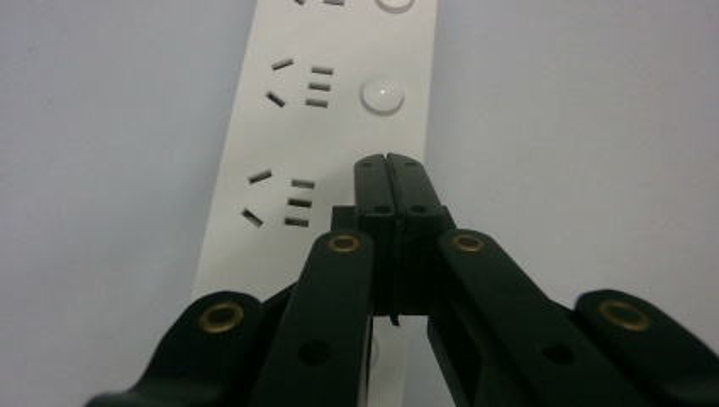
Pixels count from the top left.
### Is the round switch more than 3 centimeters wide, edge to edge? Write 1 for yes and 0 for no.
0

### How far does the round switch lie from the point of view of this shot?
It's roughly 13.4 centimeters from the lens.

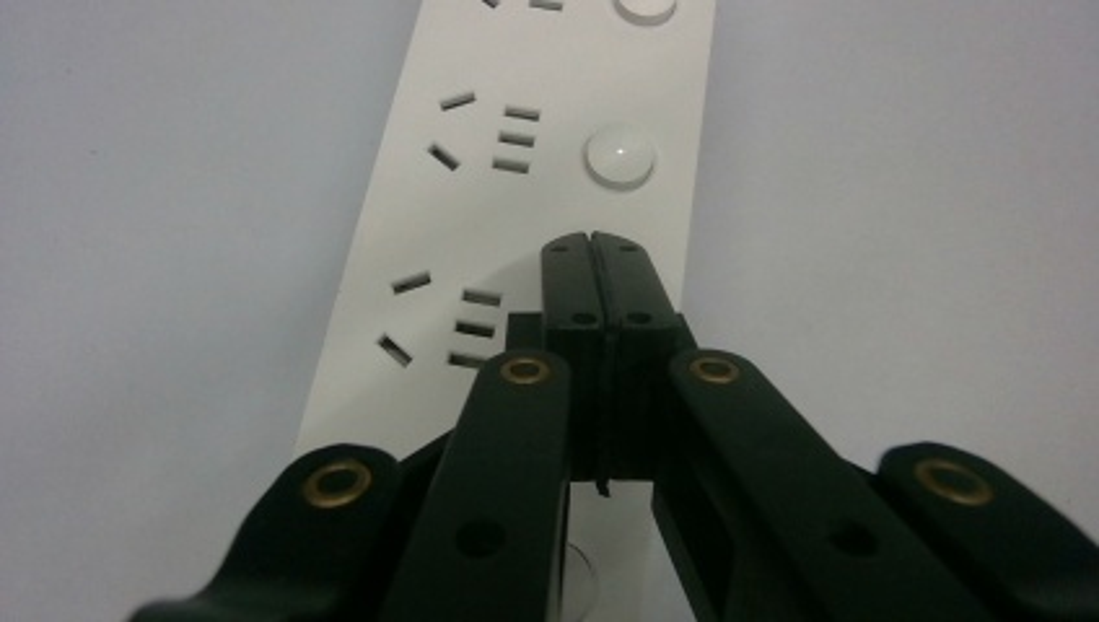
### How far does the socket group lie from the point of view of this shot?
It's roughly 11.5 centimeters from the lens.

